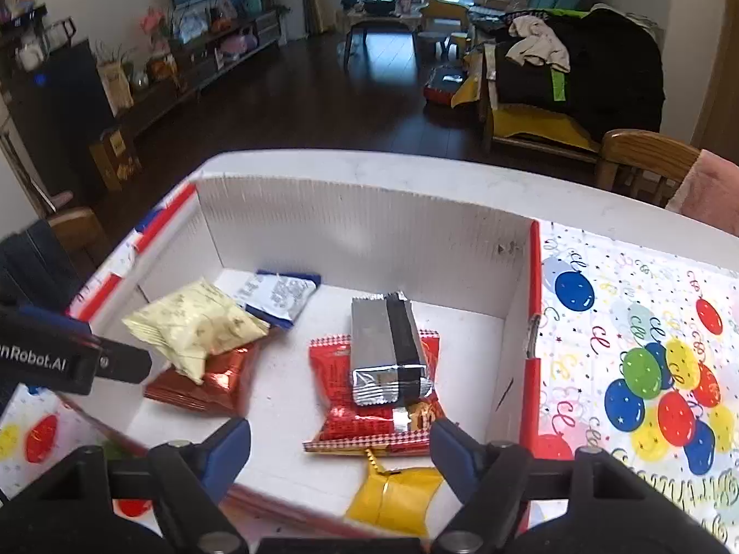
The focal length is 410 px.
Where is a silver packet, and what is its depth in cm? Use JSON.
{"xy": [385, 352], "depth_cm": 26.1}
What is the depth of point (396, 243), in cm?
31.3
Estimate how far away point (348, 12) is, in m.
2.533
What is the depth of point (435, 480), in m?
0.238
